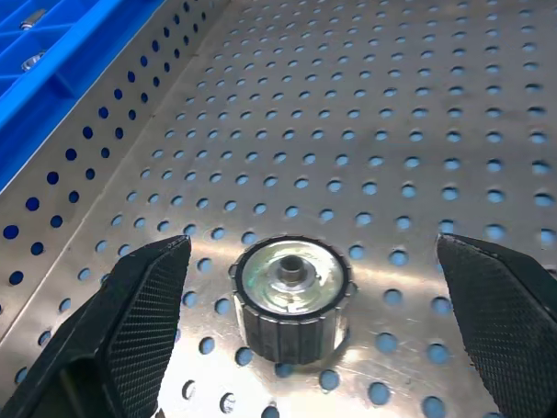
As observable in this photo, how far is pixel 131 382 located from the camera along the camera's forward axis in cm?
6.4

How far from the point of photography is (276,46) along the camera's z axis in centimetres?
26.4

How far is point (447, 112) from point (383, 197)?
0.205ft

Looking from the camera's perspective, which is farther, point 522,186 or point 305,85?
point 305,85

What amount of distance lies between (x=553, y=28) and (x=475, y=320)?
0.205 metres

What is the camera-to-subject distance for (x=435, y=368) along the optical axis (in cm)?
12.1

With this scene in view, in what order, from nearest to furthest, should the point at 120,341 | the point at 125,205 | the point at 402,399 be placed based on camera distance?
the point at 120,341 → the point at 402,399 → the point at 125,205

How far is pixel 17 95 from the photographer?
0.550ft

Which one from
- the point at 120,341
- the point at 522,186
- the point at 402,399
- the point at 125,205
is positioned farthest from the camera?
the point at 125,205

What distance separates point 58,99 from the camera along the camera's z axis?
0.604 feet

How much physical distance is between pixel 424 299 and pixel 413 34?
177mm

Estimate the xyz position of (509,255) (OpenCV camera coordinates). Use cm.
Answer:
(4.9, 1.0, 7.8)

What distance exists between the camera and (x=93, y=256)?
0.614 ft

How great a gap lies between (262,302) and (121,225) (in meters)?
0.115

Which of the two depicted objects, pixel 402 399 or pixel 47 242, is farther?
pixel 47 242

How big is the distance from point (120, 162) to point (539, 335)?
0.220 m

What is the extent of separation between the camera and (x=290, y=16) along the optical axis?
0.284 m

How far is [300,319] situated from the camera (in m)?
0.111

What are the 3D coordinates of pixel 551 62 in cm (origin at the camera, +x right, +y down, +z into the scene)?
(14.2, -7.7, 18.9)

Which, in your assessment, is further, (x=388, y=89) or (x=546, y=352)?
(x=388, y=89)

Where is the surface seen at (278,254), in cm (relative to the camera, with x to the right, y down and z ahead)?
(0.0, 1.6, 12.8)

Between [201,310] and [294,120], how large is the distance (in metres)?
0.118

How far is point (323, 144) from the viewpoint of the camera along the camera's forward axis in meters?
0.196
